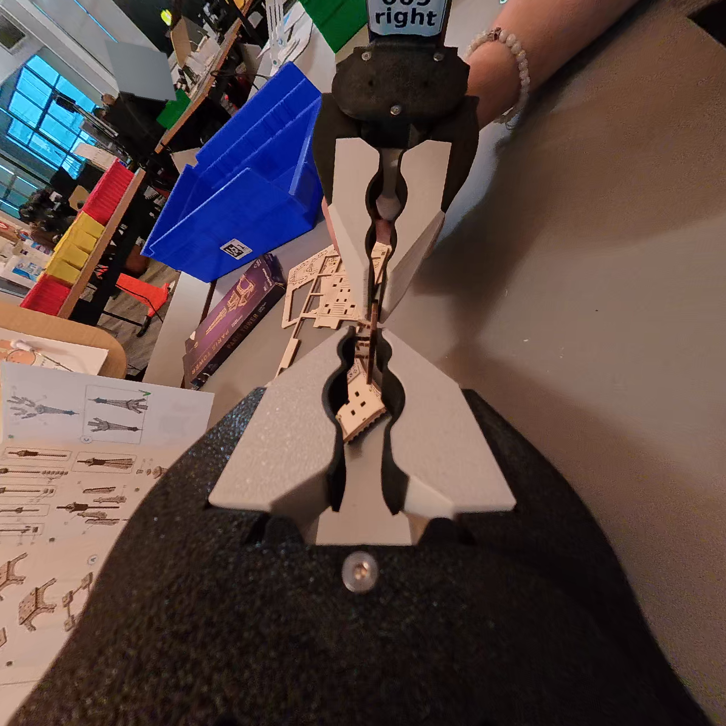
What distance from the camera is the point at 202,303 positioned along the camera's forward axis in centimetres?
52.5

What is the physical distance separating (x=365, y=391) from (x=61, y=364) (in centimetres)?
33.8

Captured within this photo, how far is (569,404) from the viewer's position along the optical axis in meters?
0.164

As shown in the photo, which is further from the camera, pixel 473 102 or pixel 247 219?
pixel 247 219

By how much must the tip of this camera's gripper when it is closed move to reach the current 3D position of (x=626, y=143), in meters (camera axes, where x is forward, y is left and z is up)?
(0.049, -0.174, 0.131)

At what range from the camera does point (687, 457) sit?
13.1cm

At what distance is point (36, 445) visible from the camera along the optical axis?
11.43 inches

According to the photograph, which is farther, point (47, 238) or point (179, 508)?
point (47, 238)

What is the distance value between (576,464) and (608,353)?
2.44 inches

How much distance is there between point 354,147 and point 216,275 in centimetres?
43.0

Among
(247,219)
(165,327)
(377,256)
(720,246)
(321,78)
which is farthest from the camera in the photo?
(321,78)

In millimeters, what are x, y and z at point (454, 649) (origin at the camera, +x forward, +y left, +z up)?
(42, -13, -40)

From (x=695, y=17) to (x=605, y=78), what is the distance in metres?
0.055

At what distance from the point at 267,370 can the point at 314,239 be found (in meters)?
0.180

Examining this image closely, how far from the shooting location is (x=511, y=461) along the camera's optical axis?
0.073m

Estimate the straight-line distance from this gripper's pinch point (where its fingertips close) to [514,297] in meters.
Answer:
0.119

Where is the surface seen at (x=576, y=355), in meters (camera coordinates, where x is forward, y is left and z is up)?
(0.171, -0.120, 0.004)

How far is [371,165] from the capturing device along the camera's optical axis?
165 millimetres

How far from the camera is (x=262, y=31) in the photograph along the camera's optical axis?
3179 millimetres

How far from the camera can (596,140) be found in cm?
21.5

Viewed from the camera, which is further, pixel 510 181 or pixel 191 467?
pixel 510 181

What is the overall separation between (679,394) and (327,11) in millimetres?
857

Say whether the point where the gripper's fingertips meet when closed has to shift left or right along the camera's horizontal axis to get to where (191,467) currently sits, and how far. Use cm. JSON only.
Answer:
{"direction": "left", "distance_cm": 4.0}

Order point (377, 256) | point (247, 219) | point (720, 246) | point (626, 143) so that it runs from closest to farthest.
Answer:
point (720, 246) < point (626, 143) < point (377, 256) < point (247, 219)

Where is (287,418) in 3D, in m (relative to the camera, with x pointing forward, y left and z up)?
(0.085, 0.021, -0.016)

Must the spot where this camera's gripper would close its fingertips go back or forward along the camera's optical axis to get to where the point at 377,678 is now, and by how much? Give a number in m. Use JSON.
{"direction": "back", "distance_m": 0.113}

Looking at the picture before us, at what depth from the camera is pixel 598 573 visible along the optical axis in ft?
0.175
